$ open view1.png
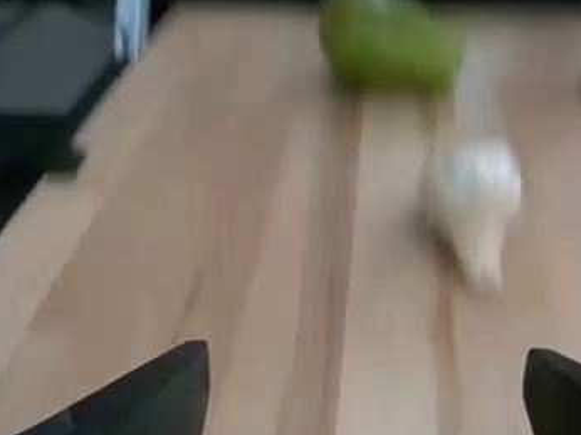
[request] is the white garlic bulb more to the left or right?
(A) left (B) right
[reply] B
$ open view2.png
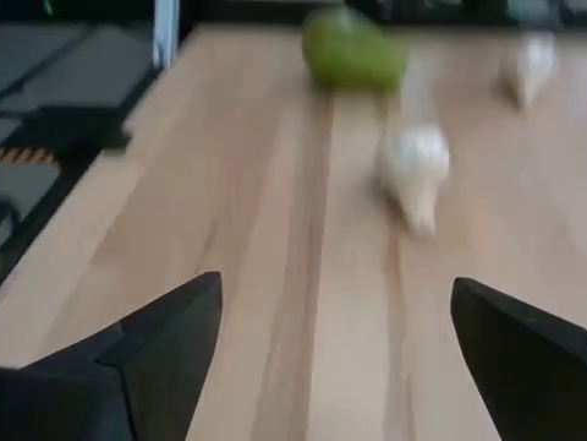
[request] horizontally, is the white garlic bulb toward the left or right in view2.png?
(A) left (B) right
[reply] B
